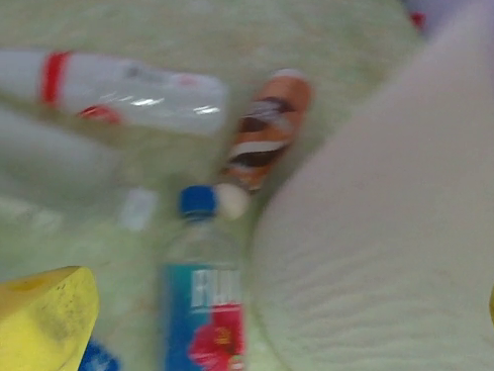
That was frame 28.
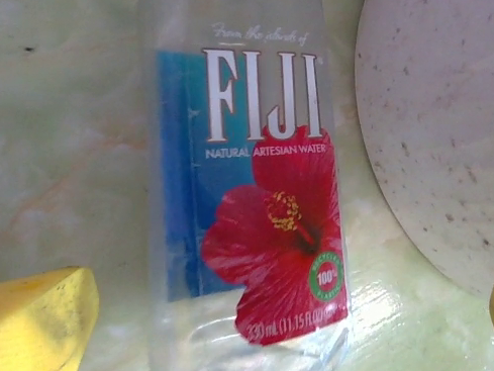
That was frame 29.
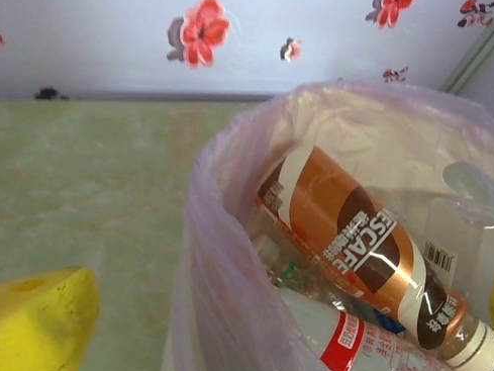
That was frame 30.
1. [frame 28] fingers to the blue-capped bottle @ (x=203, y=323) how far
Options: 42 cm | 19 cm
19 cm
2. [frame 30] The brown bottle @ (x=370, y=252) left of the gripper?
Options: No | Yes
No
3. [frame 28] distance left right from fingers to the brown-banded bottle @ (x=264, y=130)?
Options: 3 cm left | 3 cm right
3 cm left
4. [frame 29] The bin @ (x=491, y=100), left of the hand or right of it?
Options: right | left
right
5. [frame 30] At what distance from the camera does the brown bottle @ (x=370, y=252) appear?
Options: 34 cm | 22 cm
22 cm
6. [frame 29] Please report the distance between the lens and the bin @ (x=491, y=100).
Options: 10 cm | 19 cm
10 cm
